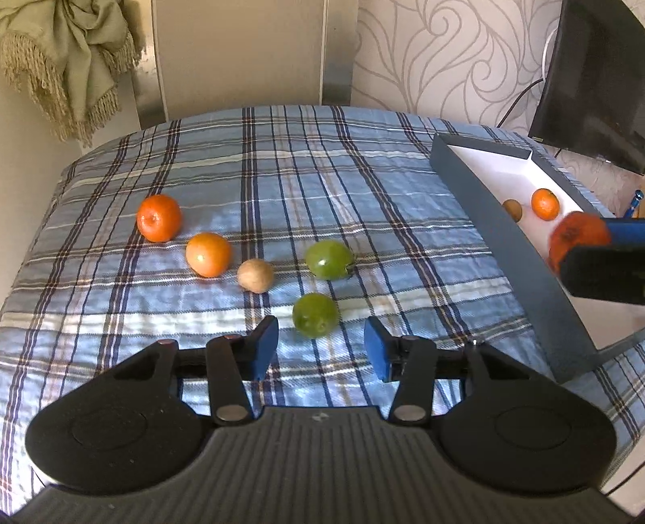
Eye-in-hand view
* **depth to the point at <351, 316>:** 18.7cm.
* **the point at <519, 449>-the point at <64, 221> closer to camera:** The point at <519, 449>.
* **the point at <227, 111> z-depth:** 37.1cm.
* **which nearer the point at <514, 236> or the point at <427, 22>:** The point at <514, 236>.
